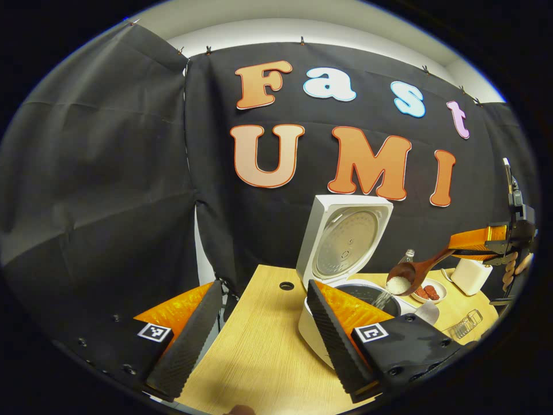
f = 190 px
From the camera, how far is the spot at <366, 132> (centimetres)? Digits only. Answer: 65.7
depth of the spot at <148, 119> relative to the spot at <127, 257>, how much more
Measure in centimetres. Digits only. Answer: 8.4
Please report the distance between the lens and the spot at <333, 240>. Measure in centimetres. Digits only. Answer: 36.0
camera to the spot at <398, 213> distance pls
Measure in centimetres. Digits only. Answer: 71.3
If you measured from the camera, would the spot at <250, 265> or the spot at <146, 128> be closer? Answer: spot at <146, 128>
